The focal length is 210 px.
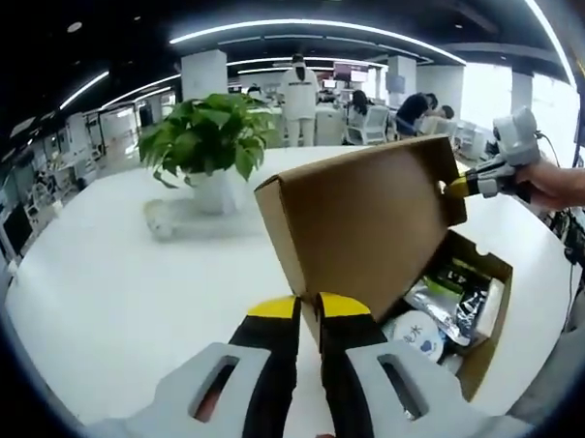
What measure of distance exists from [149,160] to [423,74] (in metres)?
7.133

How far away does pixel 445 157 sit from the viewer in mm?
244

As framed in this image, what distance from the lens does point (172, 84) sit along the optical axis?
4.008 m

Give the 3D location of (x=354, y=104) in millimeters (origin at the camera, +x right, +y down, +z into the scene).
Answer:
(869, -1630, 2527)

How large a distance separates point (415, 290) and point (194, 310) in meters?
0.338

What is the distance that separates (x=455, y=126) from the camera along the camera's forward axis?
2.284 meters

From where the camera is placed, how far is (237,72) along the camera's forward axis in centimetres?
506.7

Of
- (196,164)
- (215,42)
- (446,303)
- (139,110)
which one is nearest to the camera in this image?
(446,303)

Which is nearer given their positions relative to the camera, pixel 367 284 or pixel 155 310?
pixel 367 284

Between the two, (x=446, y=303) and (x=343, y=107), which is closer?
(x=446, y=303)

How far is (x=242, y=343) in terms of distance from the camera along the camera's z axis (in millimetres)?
67

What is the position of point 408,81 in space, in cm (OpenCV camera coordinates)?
(346.3, -411.8, 444.2)

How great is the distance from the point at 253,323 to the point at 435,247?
0.897 ft

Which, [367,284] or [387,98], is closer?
[367,284]

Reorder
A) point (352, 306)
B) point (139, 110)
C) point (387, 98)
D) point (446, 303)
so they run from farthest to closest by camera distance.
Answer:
point (139, 110), point (387, 98), point (446, 303), point (352, 306)

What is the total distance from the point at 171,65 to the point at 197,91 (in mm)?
1288

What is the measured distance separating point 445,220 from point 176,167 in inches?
21.06

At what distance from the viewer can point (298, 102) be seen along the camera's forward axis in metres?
2.352

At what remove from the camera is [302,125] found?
2642 mm

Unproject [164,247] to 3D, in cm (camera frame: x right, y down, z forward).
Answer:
(-30.1, 6.9, 41.2)

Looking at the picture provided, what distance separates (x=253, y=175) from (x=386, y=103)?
3.577 meters

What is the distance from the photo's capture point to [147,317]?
260 millimetres

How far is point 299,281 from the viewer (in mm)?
119
